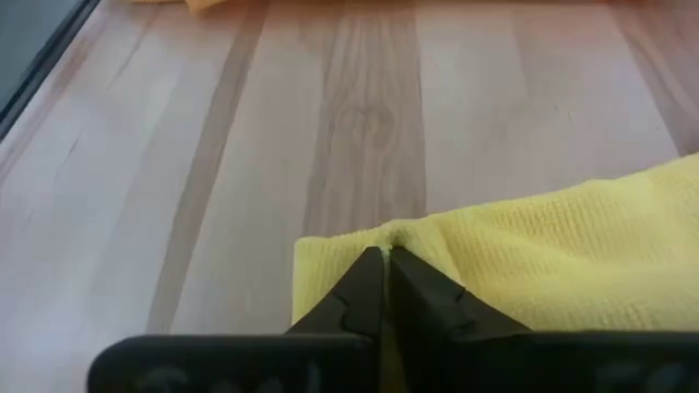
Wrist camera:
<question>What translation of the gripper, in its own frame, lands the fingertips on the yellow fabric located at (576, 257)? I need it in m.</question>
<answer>right by 0.059m, then up by 0.001m, then back by 0.001m</answer>
